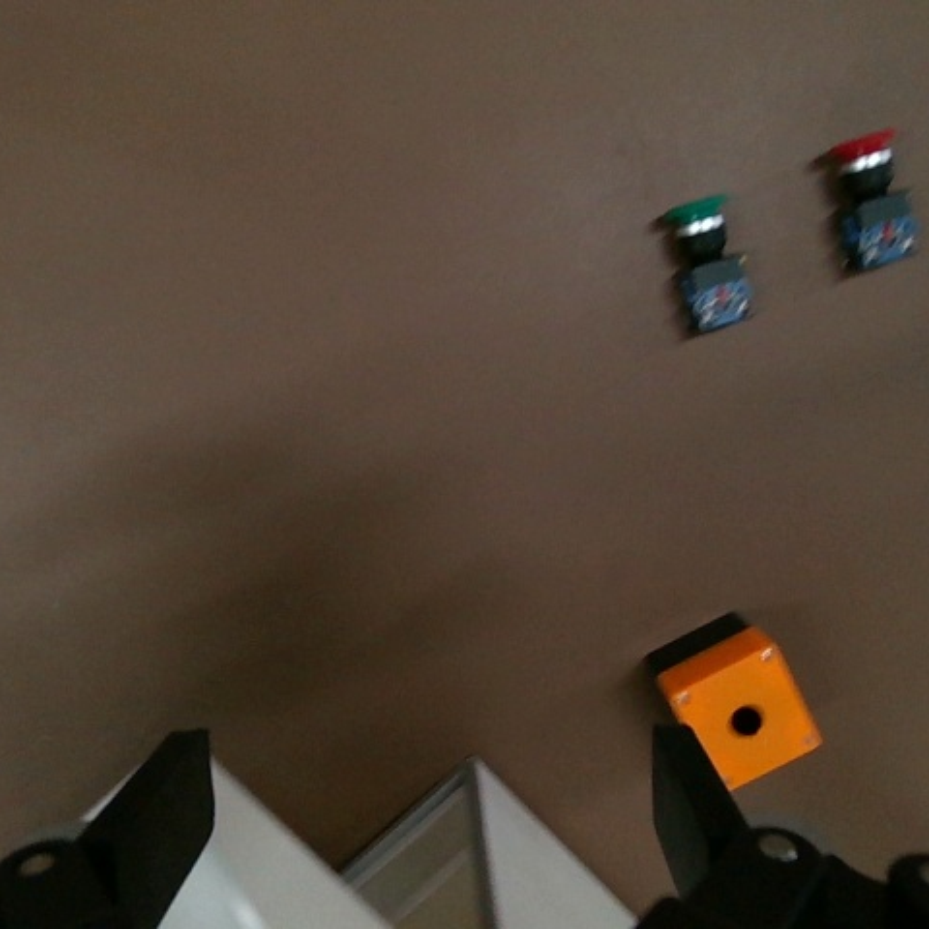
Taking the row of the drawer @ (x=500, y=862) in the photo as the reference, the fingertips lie above it.
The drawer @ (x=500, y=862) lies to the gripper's right.
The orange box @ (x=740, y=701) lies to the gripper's right.
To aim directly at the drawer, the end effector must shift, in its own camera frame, down.
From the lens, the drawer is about 426 mm away.
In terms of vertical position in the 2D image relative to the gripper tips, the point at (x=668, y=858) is further down.
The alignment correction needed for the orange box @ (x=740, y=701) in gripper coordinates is 176 mm right and 122 mm down.
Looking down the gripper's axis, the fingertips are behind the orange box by 292 mm.
